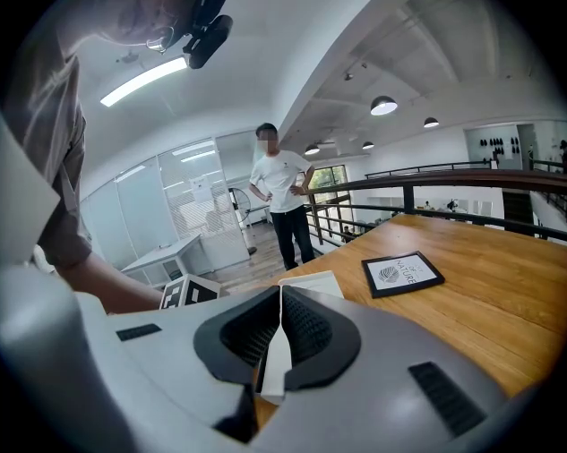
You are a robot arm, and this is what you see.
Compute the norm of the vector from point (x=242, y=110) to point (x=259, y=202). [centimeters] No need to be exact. 297 cm
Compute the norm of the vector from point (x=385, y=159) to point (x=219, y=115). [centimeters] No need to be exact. 673 cm
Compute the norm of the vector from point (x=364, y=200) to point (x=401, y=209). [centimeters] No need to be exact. 727 cm
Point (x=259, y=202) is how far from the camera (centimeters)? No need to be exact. 464 cm
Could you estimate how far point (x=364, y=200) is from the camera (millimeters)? 6864 mm
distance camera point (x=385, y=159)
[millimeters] 4969 mm
